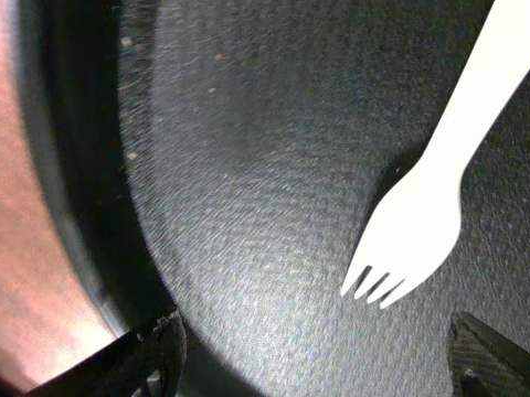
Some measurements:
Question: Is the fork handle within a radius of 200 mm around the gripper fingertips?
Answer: yes

